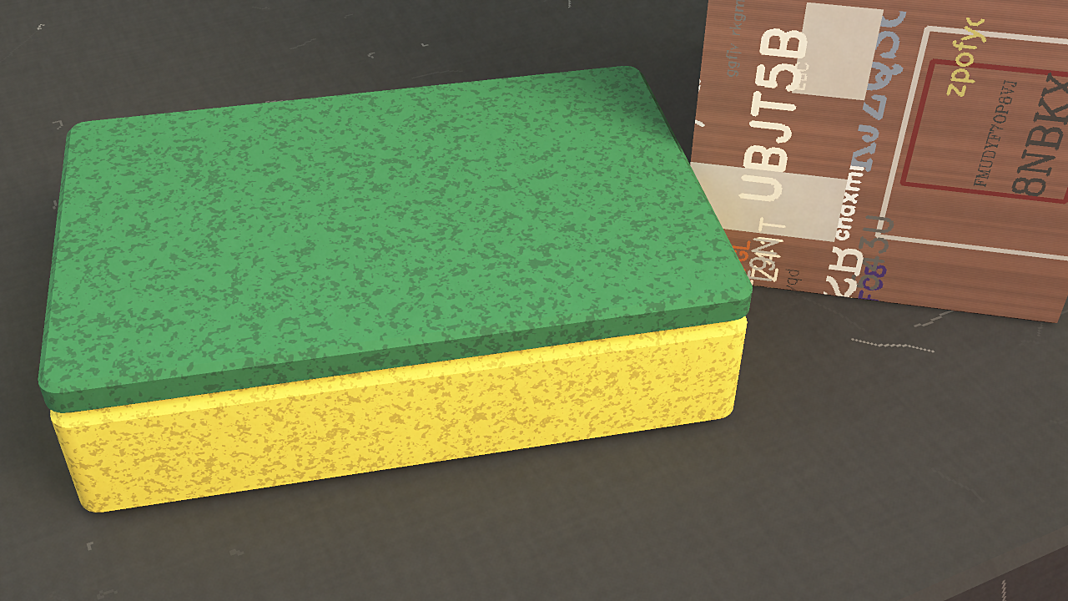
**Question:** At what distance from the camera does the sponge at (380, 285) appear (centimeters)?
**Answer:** 19.1 centimetres

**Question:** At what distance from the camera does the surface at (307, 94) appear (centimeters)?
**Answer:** 28.4 centimetres

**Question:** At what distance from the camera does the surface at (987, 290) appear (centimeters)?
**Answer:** 22.6 centimetres

